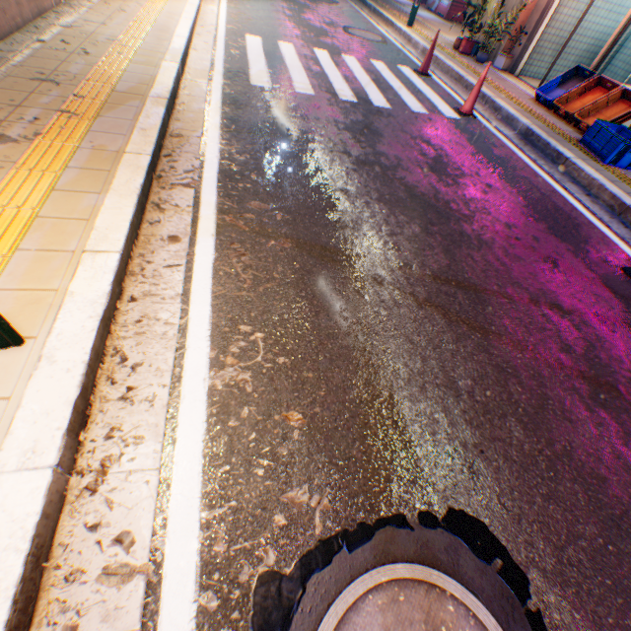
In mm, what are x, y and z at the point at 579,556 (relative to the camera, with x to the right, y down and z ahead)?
(1439, 1315, 1722)

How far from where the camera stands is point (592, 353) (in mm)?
2748

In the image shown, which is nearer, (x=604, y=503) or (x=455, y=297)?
(x=604, y=503)

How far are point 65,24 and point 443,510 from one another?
7693mm

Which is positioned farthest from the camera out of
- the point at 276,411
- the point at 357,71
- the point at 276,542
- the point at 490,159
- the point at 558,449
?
the point at 357,71

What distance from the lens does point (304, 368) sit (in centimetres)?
212

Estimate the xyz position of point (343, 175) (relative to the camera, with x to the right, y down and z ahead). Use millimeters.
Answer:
(348, -1742, 3912)

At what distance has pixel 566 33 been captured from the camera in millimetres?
8500

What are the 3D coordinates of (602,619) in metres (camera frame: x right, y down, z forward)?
(1.43, 1.51, 1.56)

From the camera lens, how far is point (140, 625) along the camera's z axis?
125cm

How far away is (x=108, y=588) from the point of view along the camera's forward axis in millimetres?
1300

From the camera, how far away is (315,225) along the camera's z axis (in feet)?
10.3

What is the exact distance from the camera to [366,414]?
2.00m

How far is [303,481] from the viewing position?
1695 millimetres

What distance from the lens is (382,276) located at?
286cm

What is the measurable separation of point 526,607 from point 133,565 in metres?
1.85

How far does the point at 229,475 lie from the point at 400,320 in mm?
1664

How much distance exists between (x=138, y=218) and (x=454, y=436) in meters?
2.84

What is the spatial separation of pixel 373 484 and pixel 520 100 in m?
9.27

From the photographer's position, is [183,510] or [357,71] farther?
[357,71]

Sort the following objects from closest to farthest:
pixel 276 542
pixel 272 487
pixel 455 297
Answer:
pixel 276 542 → pixel 272 487 → pixel 455 297

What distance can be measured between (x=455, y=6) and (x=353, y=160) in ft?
52.1

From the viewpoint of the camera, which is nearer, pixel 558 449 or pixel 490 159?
pixel 558 449
